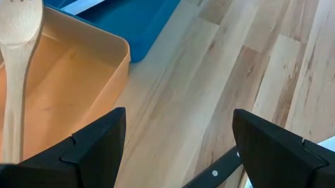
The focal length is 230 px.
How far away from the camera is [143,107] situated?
11.58 inches

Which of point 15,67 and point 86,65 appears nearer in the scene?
point 15,67

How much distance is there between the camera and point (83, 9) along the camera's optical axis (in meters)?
0.344

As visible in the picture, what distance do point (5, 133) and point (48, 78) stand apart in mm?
93

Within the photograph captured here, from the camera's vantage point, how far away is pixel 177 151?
27.3 cm

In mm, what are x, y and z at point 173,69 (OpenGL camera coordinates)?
(8, 34, -321)

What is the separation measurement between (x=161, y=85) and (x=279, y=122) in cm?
16.0

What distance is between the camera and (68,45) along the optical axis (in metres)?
0.322

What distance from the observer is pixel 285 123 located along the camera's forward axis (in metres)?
0.295

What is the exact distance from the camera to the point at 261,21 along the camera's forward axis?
1.210ft

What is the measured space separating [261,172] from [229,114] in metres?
0.216

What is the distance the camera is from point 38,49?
32.1 cm

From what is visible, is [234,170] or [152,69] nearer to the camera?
[234,170]

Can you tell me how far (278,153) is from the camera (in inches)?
2.89

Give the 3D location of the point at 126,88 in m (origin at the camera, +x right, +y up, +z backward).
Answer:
(-0.055, 0.007, -0.304)

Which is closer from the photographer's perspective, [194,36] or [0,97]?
[0,97]

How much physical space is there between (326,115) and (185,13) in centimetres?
24.7
